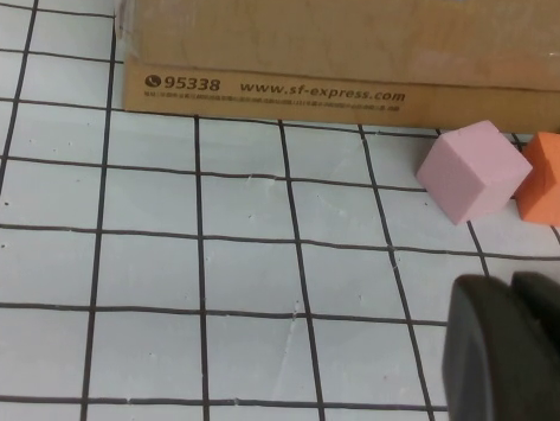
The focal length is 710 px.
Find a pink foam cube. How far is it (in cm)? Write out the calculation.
Pixel: (472, 171)
Edges: (440, 136), (504, 206)
Apparent size = sqrt((504 - 440)^2 + (206 - 136)^2) = 95 px
Real size: about 5.3 cm
Depth = focal length * real size / apparent size = 710 * 5.3 / 95 = 39.6 cm
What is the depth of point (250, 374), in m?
0.308
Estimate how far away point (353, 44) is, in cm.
36.5
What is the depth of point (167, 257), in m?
0.340
